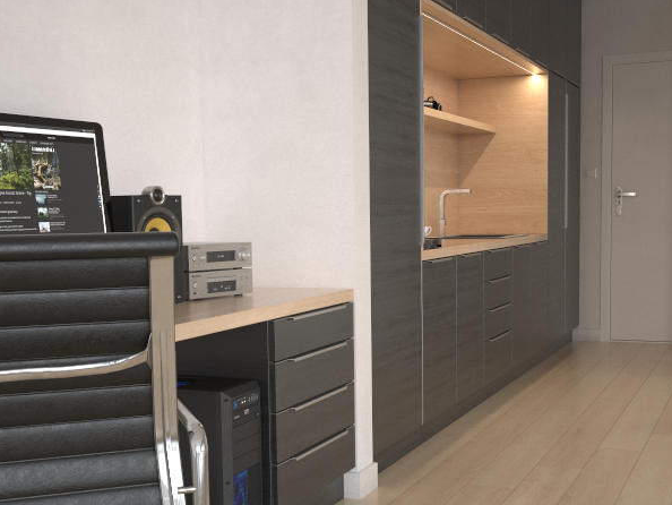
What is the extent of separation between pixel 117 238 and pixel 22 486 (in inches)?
17.5

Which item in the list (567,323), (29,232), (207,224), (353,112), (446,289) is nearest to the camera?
(29,232)

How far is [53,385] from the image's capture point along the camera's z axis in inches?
62.2

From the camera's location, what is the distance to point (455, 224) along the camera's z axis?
6.74 metres

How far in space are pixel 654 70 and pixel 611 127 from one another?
1.62 ft

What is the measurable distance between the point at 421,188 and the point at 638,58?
13.0ft

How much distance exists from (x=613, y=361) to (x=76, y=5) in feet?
15.4

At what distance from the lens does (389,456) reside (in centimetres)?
399

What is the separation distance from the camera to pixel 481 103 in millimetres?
6721

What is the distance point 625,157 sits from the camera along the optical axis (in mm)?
7566

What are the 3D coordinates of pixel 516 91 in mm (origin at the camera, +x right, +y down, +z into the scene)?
(1171, -1044, 6629)

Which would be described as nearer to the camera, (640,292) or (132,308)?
(132,308)

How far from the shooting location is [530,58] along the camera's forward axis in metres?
6.06

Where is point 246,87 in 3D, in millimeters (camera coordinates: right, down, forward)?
(-325, -591, 3639)

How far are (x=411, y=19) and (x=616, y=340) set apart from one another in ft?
14.2

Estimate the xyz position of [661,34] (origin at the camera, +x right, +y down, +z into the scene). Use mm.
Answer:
(2352, -1571, 7437)

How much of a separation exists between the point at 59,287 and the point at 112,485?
1.17ft

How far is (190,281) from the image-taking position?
121 inches

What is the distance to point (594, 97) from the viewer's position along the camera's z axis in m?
7.64

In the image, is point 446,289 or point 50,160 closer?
point 50,160

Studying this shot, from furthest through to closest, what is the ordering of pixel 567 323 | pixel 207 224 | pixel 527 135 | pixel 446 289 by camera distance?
pixel 567 323 > pixel 527 135 > pixel 446 289 > pixel 207 224

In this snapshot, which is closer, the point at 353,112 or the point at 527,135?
the point at 353,112

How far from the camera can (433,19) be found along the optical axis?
15.1 ft
